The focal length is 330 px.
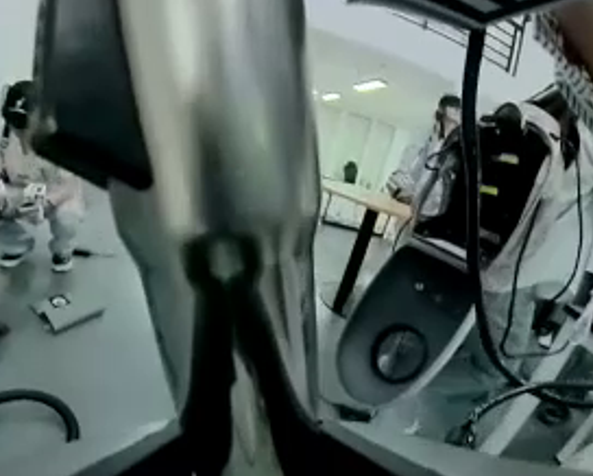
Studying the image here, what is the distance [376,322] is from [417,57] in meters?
4.57

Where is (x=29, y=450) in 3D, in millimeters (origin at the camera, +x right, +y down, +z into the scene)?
(-753, 609, 646)

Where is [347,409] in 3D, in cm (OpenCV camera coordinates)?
(21.9, 68.3, 122.8)

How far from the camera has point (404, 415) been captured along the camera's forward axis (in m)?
1.04

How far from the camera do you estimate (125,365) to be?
3.675 feet

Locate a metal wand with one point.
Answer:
(212,147)

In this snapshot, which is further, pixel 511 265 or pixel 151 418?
pixel 151 418

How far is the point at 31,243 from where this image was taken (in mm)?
1601

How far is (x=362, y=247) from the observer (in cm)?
206.8

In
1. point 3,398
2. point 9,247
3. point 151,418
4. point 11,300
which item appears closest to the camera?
point 3,398

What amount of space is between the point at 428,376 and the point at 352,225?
410.2cm

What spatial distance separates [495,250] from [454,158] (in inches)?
10.12

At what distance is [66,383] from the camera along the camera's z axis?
3.052 feet

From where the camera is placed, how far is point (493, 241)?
0.78 meters

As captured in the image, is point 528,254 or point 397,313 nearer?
point 528,254

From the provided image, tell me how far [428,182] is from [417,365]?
474 millimetres

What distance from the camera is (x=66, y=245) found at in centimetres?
153.0

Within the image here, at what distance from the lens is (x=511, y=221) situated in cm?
73.9
